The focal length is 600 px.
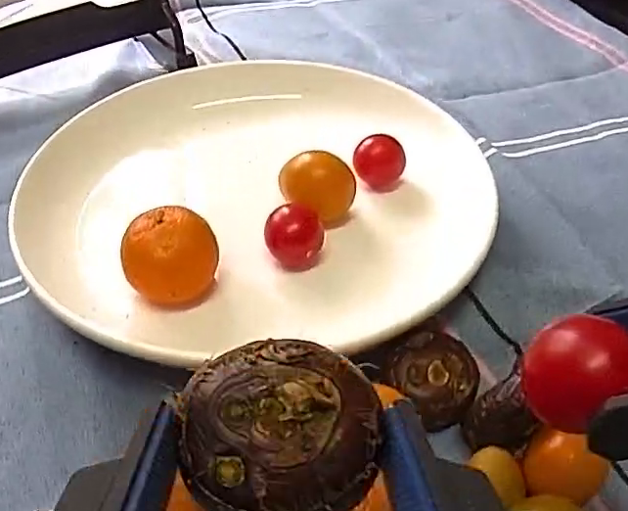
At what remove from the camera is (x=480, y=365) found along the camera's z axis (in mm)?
261

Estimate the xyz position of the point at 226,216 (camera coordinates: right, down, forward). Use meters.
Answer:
(-0.048, -0.021, 0.327)

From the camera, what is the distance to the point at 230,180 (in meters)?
0.35

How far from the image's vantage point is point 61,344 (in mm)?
265

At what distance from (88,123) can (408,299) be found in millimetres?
226

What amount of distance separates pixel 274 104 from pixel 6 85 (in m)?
0.26

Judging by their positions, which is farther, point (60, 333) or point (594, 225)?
point (594, 225)

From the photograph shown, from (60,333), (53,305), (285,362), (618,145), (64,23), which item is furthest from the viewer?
(64,23)

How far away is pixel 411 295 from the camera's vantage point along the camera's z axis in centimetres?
27.6

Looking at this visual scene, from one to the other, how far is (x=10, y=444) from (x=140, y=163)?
195mm

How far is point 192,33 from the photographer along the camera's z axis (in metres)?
0.54

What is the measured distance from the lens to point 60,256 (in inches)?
11.30

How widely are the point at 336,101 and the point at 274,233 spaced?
0.15 meters

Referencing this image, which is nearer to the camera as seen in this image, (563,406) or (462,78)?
(563,406)

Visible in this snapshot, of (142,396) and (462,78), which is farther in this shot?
(462,78)

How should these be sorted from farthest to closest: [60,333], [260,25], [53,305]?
1. [260,25]
2. [60,333]
3. [53,305]

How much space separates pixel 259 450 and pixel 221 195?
24.8 cm

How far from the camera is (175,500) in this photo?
179mm

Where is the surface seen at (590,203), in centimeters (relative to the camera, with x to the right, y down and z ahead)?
(17.5, -3.3, 35.2)

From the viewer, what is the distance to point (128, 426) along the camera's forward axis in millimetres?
234

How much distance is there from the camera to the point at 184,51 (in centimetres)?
45.1

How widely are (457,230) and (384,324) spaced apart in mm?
92

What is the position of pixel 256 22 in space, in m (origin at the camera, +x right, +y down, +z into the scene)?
(-0.053, -0.226, 0.551)
